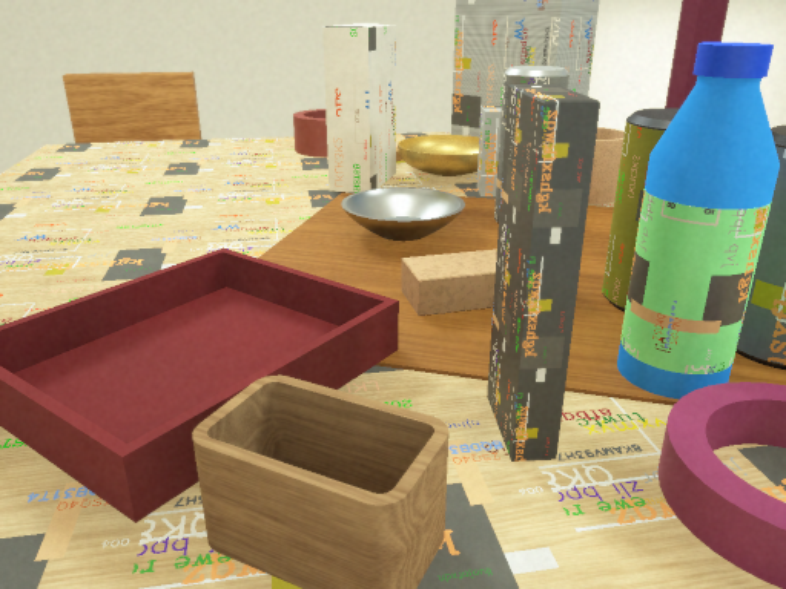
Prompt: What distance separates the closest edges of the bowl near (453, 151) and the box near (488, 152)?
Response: Around 2.0 cm

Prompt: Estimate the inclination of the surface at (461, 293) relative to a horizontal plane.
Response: Around 90°

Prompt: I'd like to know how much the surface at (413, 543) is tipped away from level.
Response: Around 90°

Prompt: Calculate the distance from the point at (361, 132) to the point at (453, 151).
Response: Around 20.3 cm

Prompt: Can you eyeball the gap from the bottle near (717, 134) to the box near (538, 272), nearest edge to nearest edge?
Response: Around 5.7 cm

